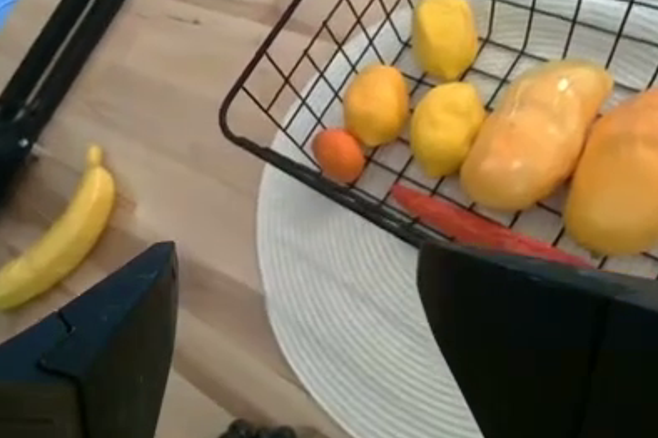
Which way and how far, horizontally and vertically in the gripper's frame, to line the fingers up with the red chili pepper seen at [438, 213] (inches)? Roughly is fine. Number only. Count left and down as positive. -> -5, 4
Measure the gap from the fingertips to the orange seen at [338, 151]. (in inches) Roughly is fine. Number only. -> 12
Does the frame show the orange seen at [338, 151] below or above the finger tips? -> above
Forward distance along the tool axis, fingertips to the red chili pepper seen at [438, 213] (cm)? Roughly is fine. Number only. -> 25
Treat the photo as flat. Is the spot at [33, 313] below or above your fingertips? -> below
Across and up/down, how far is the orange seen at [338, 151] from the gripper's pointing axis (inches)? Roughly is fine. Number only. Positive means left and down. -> -2, 3
